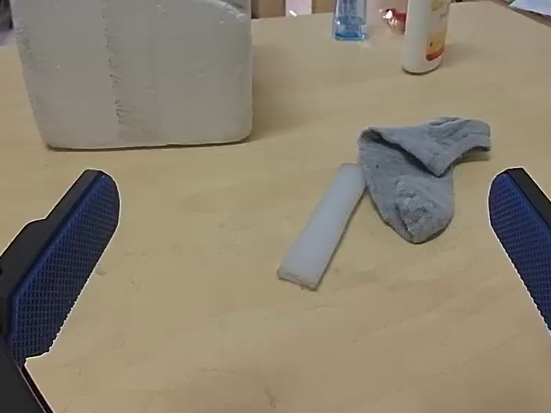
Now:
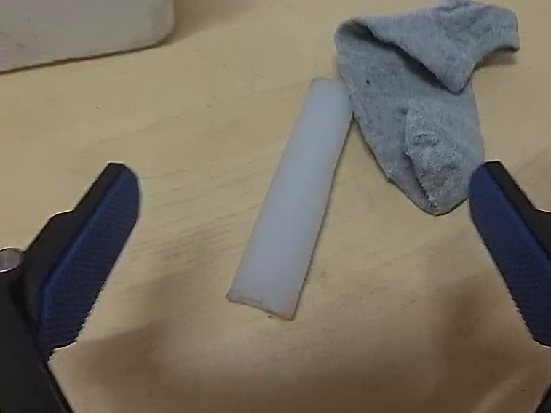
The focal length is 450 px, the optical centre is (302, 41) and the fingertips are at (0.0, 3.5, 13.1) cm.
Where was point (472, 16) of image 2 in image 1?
[455, 127]
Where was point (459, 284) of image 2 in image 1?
[425, 282]
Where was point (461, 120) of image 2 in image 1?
[437, 189]
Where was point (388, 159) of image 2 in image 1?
[385, 210]
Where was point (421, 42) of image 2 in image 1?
[415, 143]
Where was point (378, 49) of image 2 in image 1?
[386, 148]
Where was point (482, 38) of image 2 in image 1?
[461, 141]
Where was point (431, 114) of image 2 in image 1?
[415, 182]
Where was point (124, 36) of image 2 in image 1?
[218, 133]
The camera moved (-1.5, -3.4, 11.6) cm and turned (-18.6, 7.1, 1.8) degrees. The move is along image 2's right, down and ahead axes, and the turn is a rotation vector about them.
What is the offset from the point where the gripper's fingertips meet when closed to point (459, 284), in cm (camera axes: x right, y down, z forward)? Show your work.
Same point in image 1: (425, 282)
Lens distortion: large, but it mostly cancels out here
Without the rotation = (425, 282) rotated by (18.6, -7.1, -1.8) degrees = (361, 111)
Shift in y = 111 − 284 = -173 px
Pixels from centre = 111 − 41 = 70 px
Depth = (focal length × move down − pixels from centre × move ahead) ÷ shift = (450 × (-3.4) − 70 × 11.6) ÷ (-173) = (-1530 − 812) ÷ (-173) = -2342 ÷ (-173) = 13.5 cm
Right of the camera ≈ 5.5 cm
Down from the camera ≈ 8.6 cm
From the fingertips = (right, down, depth) − fingertips = (5.5, 8.6, 13.5) − (0.0, 3.5, 13.1) = (5.5, 5.1, 0.4) cm
Between the fingers? no
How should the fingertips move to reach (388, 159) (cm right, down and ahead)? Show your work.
Same point in image 1: (385, 210)
Lens distortion: too large to triangulate
Depth ≈ 17.5 cm
Right of the camera ≈ 3.5 cm
Down from the camera ≈ 4.8 cm
From the fingertips = (right, down, depth) − fingertips = (3.5, 4.8, 17.5) − (0.0, 3.5, 13.1) = (3.5, 1.3, 4.4) cm
Between the fingers? no
